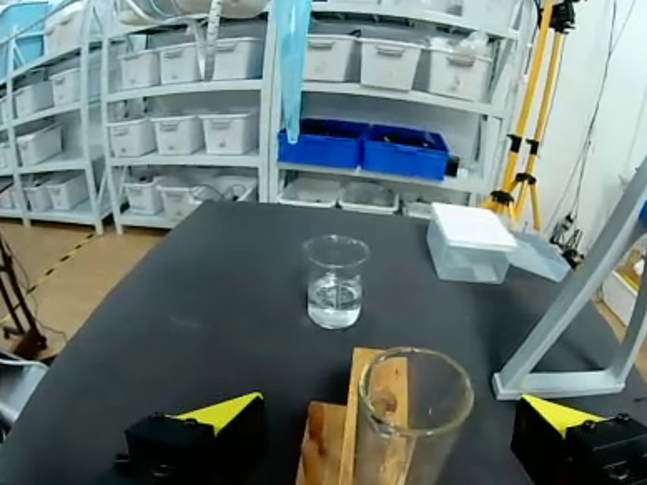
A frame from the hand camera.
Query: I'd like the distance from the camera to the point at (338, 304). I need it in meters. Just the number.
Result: 0.352
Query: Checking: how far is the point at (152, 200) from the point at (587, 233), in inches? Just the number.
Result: 124.7
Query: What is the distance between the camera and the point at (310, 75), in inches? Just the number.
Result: 61.8
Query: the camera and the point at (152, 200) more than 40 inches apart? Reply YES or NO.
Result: YES.
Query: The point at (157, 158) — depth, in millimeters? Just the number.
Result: 1924
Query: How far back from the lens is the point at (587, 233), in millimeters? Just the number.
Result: 2154
